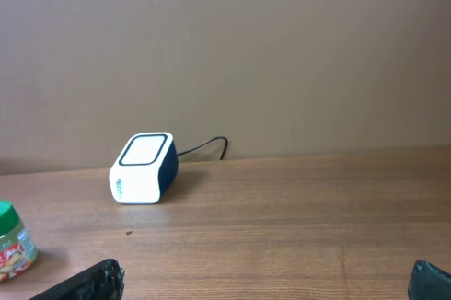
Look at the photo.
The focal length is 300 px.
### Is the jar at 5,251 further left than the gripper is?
yes

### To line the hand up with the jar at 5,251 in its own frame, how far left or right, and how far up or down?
Move 12.4 in to the left and 6.8 in down.

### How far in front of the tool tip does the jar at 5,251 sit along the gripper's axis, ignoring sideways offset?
About 8.1 in, forward only.

